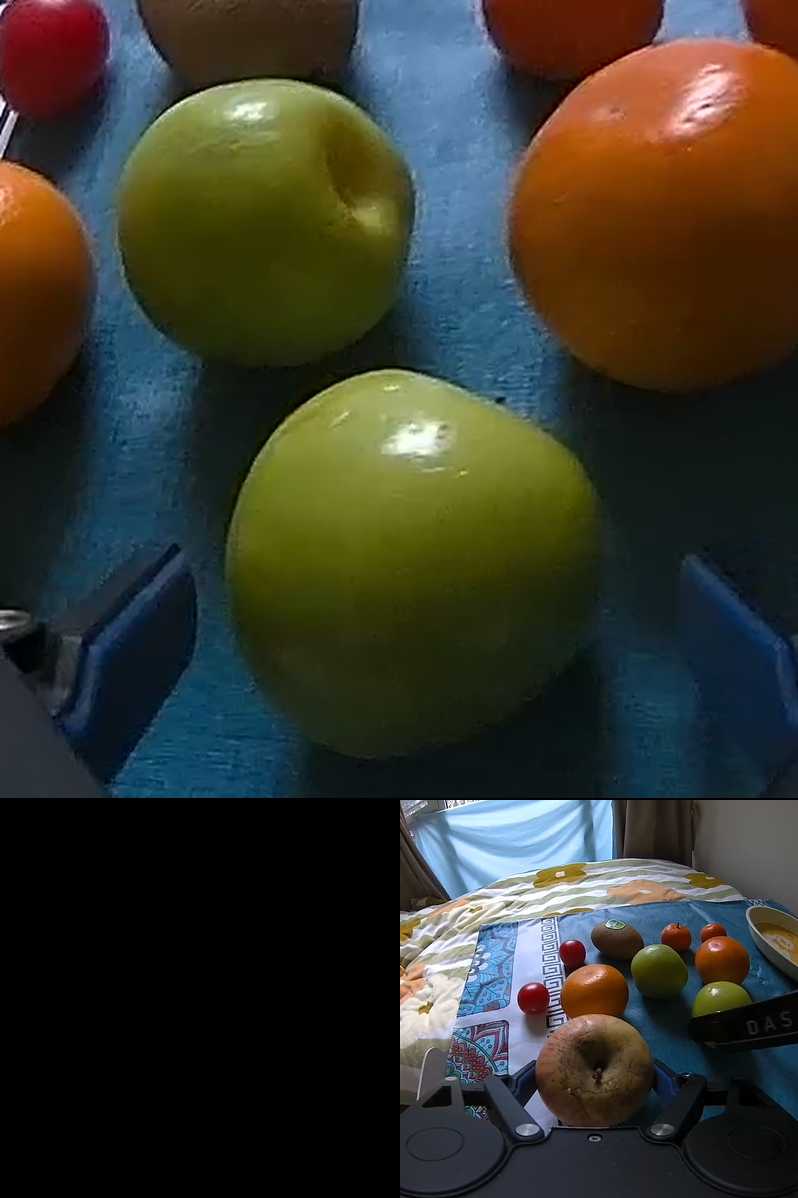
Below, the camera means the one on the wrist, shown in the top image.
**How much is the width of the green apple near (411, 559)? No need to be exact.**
approx. 5 cm

